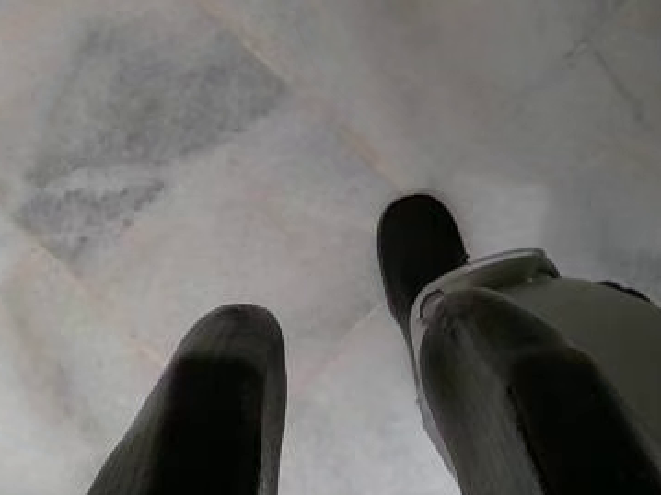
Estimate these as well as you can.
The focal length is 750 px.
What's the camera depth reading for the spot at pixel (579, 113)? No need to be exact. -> 637 millimetres
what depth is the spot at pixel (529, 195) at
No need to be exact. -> 643 millimetres
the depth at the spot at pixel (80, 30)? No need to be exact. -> 652 millimetres
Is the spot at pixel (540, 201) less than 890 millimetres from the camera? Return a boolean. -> true
